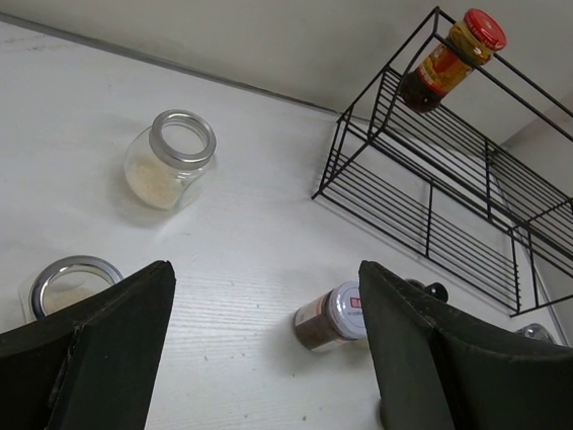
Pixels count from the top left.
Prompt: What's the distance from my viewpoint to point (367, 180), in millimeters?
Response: 686 millimeters

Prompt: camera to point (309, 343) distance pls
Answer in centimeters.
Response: 47.0 centimeters

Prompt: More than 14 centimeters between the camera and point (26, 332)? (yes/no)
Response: No

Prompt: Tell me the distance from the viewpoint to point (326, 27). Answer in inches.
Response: 24.0 inches

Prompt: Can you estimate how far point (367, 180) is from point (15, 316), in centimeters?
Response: 53.3 centimeters

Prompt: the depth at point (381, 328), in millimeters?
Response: 117 millimeters

